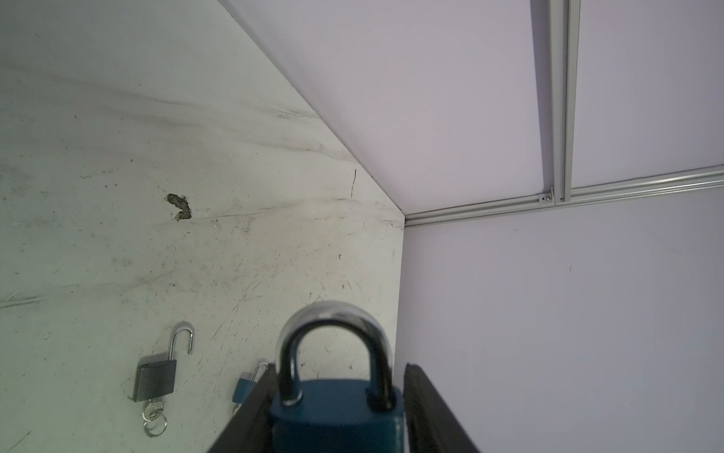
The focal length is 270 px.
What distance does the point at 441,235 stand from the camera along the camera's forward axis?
2.715 ft

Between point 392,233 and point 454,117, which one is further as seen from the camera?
point 392,233

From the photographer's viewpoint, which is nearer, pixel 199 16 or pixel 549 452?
pixel 199 16

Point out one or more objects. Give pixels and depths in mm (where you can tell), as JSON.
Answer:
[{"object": "smaller blue padlock", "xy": [243, 388]}, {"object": "shackle", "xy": [333, 335]}, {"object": "grey padlock", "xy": [155, 378], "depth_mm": 255}]

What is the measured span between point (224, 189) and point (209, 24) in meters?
0.207

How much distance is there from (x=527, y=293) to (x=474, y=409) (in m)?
0.273

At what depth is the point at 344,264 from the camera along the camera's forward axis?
21.83 inches

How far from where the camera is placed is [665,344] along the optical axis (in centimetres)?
52.7

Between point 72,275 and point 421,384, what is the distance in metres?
0.297

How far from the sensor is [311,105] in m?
0.532

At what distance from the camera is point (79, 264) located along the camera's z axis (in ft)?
0.738

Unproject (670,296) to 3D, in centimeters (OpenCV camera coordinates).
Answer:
(57.5, 12.2, 54.4)

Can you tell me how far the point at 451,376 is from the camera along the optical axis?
26.87 inches

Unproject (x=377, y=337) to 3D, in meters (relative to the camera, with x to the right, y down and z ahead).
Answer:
(0.004, 0.029, 0.078)

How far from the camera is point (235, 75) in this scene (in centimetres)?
38.2

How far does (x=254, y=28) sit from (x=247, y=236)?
309 millimetres

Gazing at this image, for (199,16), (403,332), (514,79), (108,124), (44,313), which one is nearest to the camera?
(44,313)

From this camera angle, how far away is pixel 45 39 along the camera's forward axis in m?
0.221
